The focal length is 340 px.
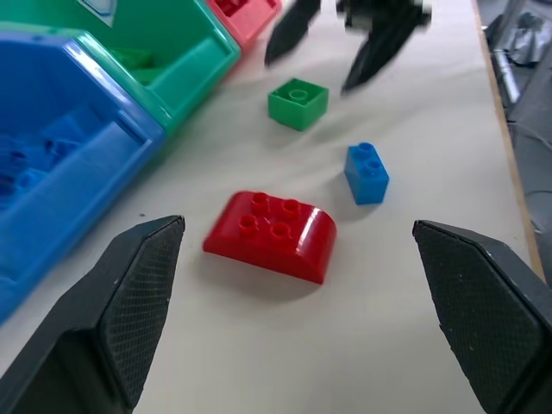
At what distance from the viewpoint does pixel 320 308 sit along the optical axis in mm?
140

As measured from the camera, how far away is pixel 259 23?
30.4cm

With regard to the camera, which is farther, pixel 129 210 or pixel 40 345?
pixel 129 210

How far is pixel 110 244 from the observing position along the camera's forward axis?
0.248 feet

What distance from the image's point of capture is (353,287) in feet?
0.476

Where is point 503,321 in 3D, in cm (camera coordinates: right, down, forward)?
(4.3, 2.2, 6.4)

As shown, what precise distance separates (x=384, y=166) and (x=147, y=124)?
0.452 ft

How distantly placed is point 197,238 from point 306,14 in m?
0.195

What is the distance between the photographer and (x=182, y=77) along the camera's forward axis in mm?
222

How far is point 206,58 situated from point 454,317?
0.231 meters

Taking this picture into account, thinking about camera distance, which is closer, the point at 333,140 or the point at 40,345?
the point at 40,345

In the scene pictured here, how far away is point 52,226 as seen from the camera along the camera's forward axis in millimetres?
145

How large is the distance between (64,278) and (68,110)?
9.6 centimetres

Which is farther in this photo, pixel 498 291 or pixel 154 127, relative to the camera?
pixel 154 127

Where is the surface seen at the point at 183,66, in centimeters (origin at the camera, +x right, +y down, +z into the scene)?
(-6.1, -9.4, 22.4)

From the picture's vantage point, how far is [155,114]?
0.633 ft

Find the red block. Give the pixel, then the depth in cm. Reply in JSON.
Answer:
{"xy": [272, 235], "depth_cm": 15.1}

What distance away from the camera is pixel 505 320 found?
64 mm
